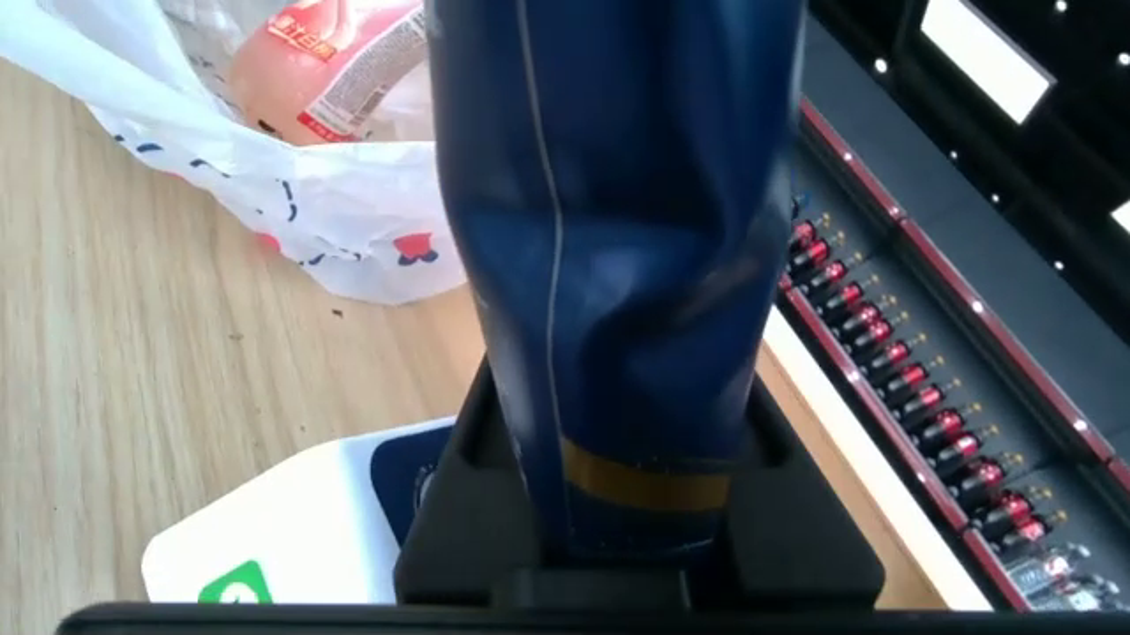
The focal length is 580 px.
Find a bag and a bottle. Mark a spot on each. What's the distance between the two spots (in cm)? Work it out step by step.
Bag: at (339, 201), depth: about 21.5 cm
Bottle: at (1042, 570), depth: about 215.2 cm
Gap across the image: about 211.9 cm
Depth gap = 215.2 - 21.5 = 193.7 cm
Distance = sqrt(gap across the image^2 + depth gap^2) = sqrt(211.9^2 + 193.7^2) = 287.1 cm
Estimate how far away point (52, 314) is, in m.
0.158
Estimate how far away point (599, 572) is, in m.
0.065
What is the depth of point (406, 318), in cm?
32.4
